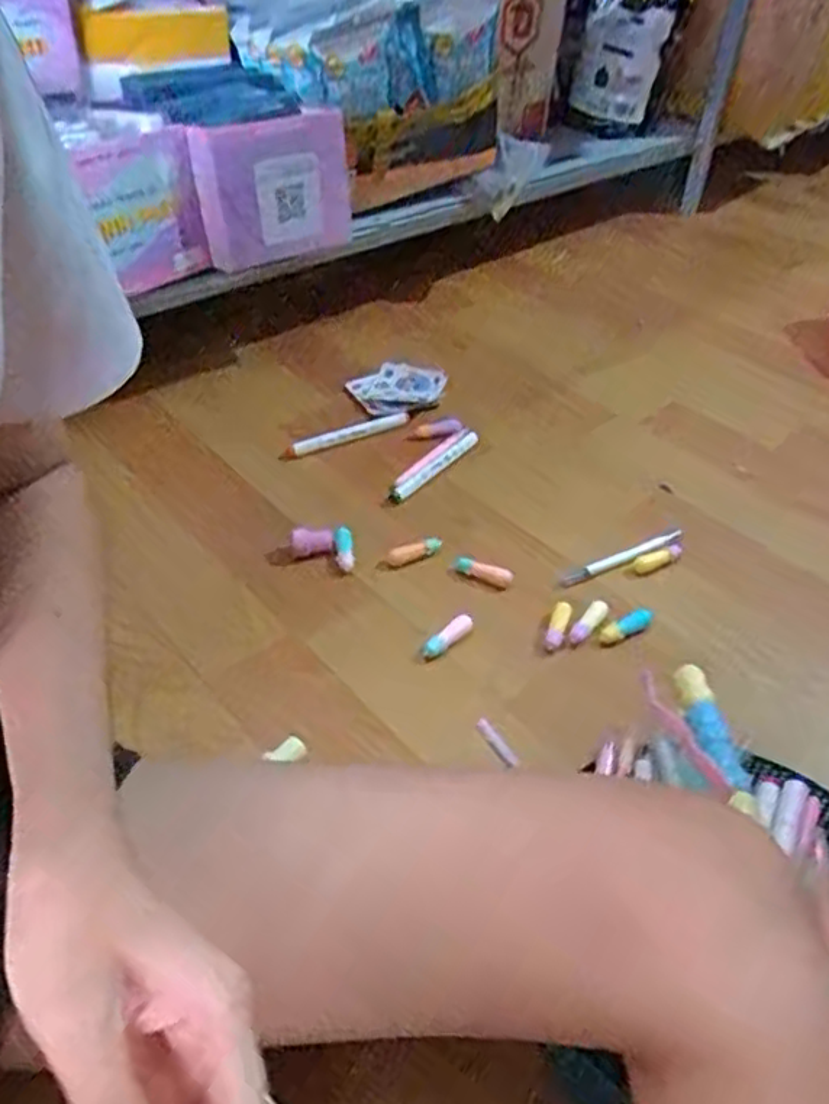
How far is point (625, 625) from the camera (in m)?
0.68
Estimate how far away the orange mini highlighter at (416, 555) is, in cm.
74.6
